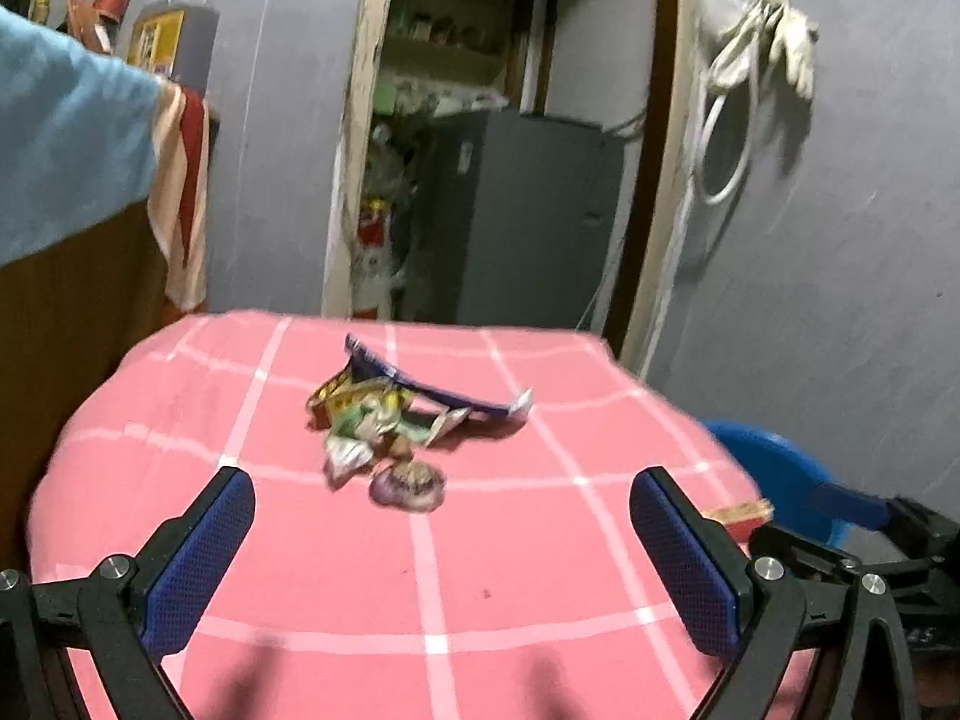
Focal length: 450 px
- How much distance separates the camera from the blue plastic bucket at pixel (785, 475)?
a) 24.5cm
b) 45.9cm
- b
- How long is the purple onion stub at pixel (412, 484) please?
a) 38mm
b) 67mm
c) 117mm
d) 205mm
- a
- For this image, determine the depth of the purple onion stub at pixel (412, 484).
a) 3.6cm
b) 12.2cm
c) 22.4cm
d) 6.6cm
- c
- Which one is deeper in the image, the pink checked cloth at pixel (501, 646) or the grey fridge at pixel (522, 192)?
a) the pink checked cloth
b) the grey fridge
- b
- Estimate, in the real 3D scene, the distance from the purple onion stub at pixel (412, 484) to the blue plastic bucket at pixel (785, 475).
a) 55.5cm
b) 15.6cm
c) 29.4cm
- a
